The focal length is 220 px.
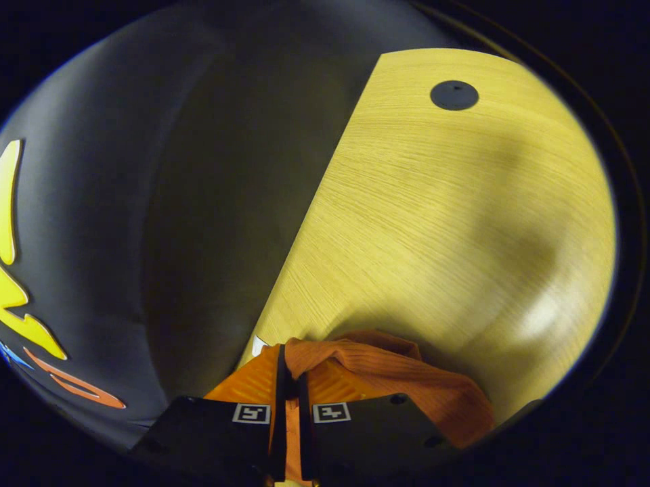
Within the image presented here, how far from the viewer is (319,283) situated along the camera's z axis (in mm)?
310

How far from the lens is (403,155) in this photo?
239 mm

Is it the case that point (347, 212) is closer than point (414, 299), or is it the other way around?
point (414, 299)

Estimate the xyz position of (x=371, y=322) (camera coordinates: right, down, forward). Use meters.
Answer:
(0.056, 0.102, 0.230)

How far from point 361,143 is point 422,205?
16.1 cm

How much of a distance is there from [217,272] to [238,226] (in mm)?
78

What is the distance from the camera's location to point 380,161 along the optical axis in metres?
0.267

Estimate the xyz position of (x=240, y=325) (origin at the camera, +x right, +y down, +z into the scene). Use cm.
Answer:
(-16.0, 18.2, 36.9)

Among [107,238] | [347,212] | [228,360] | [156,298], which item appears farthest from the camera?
[228,360]

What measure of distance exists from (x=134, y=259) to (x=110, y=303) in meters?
0.083

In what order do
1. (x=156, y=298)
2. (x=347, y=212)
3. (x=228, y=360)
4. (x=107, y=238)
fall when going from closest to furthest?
(x=107, y=238), (x=156, y=298), (x=347, y=212), (x=228, y=360)

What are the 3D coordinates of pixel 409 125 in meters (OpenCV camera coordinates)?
(0.119, -0.175, 0.233)

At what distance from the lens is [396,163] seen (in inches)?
9.71

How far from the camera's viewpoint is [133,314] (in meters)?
0.182

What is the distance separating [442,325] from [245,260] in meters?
0.263

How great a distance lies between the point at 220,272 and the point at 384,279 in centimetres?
20.9

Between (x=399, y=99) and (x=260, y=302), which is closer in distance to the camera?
(x=399, y=99)

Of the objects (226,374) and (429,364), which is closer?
(429,364)

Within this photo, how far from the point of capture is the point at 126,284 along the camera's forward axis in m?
0.165

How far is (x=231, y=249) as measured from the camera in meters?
0.262

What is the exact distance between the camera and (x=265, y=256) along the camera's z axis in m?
0.321

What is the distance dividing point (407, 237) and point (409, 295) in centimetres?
6.9

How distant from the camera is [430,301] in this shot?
0.608 ft
